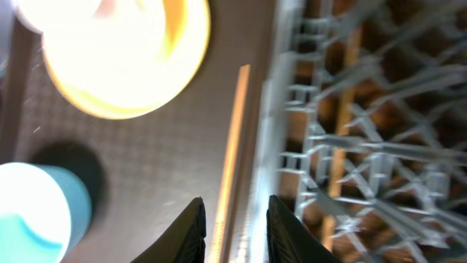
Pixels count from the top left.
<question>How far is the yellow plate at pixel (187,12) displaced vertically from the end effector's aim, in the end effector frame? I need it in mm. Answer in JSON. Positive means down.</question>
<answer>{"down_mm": -82}</answer>
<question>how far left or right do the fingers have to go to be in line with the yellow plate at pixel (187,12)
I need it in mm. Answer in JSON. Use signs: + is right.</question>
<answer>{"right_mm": -49}</answer>
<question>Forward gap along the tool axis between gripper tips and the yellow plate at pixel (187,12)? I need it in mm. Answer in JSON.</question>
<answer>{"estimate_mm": 213}</answer>
